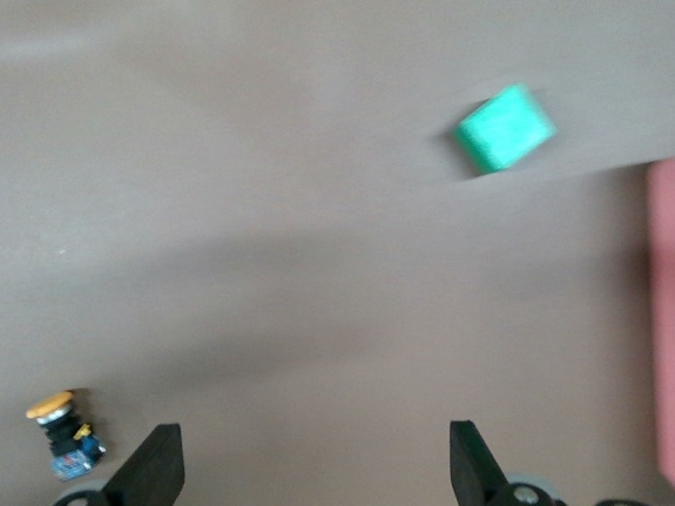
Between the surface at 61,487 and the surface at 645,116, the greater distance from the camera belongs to the surface at 61,487.
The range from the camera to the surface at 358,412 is 43.5 cm.
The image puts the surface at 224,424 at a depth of 44.4 cm.
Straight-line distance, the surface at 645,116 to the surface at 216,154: 37.6 cm.
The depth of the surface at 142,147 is 41.7 cm.
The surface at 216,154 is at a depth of 41.3 cm.
